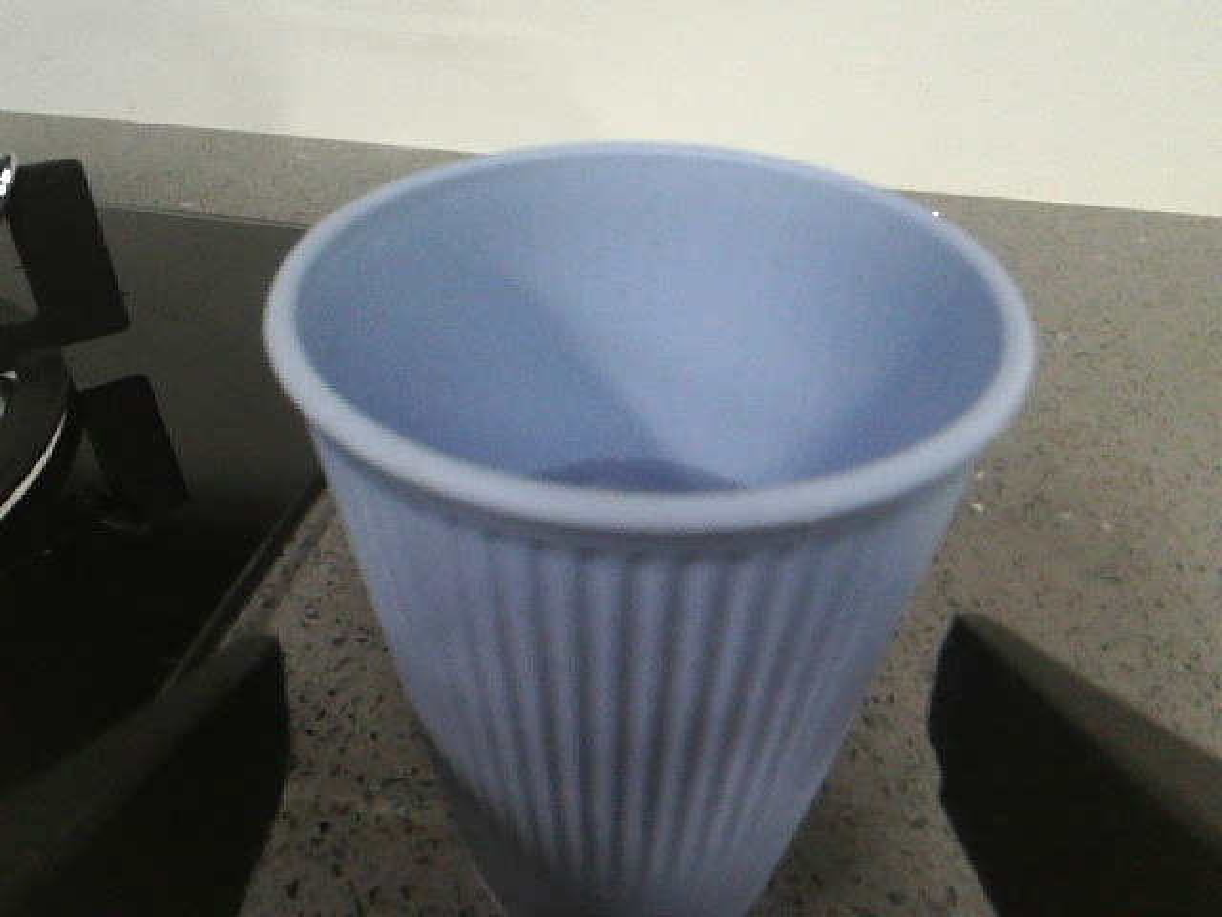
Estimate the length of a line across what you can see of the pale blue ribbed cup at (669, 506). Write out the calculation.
True span ~ 8.1 cm
Edge pixels: (382, 624), (1033, 358)
Apparent span = sqrt((1033 - 382)**2 + (624 - 358)**2) = 703 px
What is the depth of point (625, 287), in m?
0.15
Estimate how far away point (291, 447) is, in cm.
25.3
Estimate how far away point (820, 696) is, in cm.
10.8
